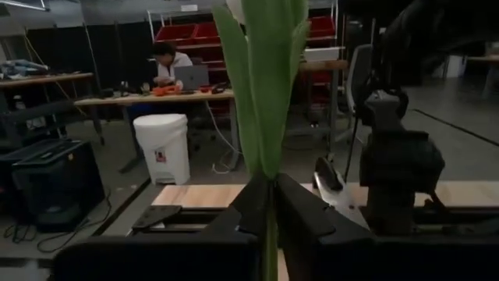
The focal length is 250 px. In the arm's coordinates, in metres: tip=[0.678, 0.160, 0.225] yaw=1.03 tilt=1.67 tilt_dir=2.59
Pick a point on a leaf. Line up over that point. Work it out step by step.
Leaf: pixel (235, 45)
Spot straight below the gripper: (274, 186)
Gap right in the picture: about -0.010 m
Gap up in the picture: about 0.005 m
Picture right, in the arm's axes = (cos(yaw), sin(yaw)) = (cos(1.03), sin(1.03)) = (0.515, 0.857)
Picture up, in the arm's axes = (-sin(yaw), cos(yaw)) = (-0.857, 0.515)
Move = gap right * picture right + gap up * picture up = -0.010 * (0.515, 0.857) + 0.005 * (-0.857, 0.515) = (-0.009, -0.006) m
Goal = tip + move = (0.678, 0.160) + (-0.009, -0.006) = (0.669, 0.154) m
Distance to move = sqrt((-0.009)^2 + (-0.006)^2) = 0.011 m
Lined up before moving (within 0.02 m)? 0.011 < 0.02, so yes
